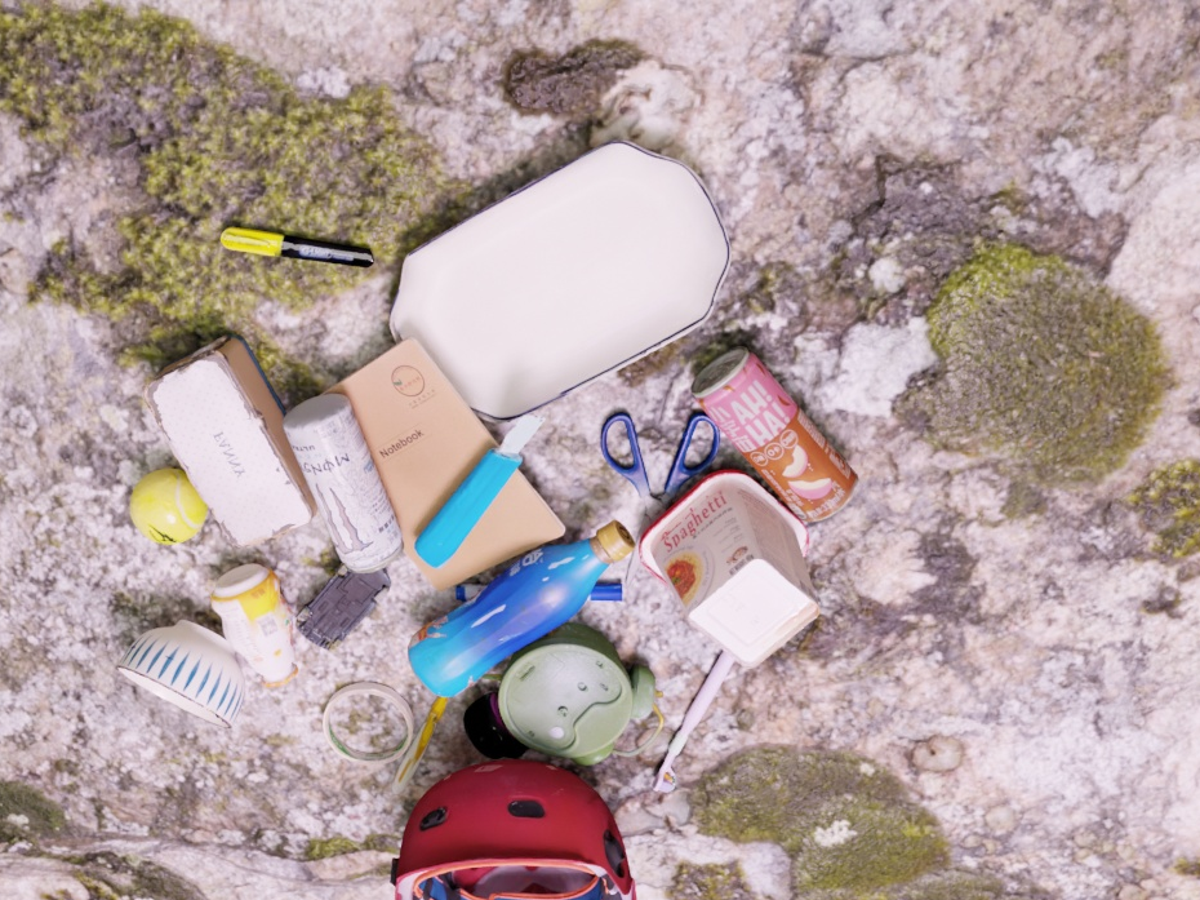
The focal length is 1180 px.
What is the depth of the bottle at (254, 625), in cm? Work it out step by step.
Edge pixels: (235, 567), (281, 685)
Actual size ~ 11.3 cm
Apparent size = sqrt((281 - 235)**2 + (685 - 567)**2) = 127 px
Depth = focal length * actual size / apparent size = 1180 * 11.3 / 127 = 105.0 cm
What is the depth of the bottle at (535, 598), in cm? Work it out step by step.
Edge pixels: (414, 674), (628, 531)
Actual size ~ 21.6 cm
Apparent size = sqrt((628 - 414)**2 + (674 - 531)**2) = 257 px
Depth = focal length * actual size / apparent size = 1180 * 21.6 / 257 = 99.2 cm
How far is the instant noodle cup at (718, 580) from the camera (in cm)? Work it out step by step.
Edge pixels: (679, 498), (800, 631)
Actual size ~ 14.3 cm
Apparent size = sqrt((800 - 679)**2 + (631 - 498)**2) = 180 px
Depth = focal length * actual size / apparent size = 1180 * 14.3 / 180 = 93.7 cm
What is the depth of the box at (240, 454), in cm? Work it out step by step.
Edge pixels: (188, 355), (279, 535)
Actual size ~ 16.9 cm
Apparent size = sqrt((279 - 188)**2 + (535 - 355)**2) = 202 px
Depth = focal length * actual size / apparent size = 1180 * 16.9 / 202 = 98.7 cm
